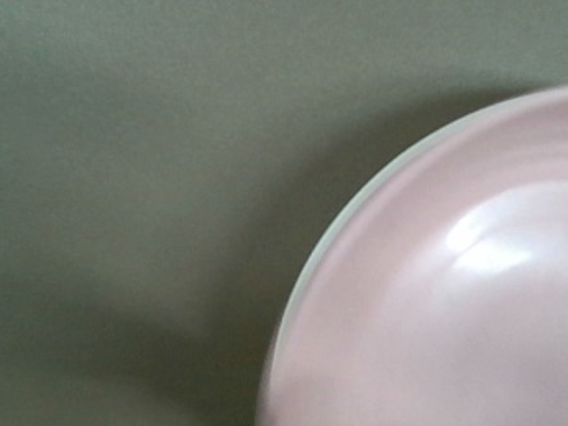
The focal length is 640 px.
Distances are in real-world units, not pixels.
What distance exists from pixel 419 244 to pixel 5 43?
5.51 inches

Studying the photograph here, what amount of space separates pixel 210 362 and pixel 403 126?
101 millimetres

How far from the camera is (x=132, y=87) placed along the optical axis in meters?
0.203

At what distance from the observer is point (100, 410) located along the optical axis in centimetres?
21.5

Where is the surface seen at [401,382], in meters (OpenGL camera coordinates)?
(0.037, -0.053, -0.195)

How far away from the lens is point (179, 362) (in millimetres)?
214

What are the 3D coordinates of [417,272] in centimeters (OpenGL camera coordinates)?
(4.1, -1.8, -19.1)

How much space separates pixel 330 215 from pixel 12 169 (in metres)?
0.102

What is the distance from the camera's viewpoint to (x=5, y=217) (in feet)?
0.680

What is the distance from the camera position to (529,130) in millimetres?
183

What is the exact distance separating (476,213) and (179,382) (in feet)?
0.369

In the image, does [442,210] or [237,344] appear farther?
[237,344]

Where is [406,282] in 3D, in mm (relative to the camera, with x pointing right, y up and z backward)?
(37, -21, -191)

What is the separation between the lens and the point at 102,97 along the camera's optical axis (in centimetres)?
20.3

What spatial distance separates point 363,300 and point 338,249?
1.9 cm

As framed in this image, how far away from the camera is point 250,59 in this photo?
0.663 feet

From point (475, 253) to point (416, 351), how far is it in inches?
1.40

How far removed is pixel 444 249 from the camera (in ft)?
0.629

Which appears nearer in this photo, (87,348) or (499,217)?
(499,217)

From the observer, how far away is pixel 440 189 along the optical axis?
0.609 ft
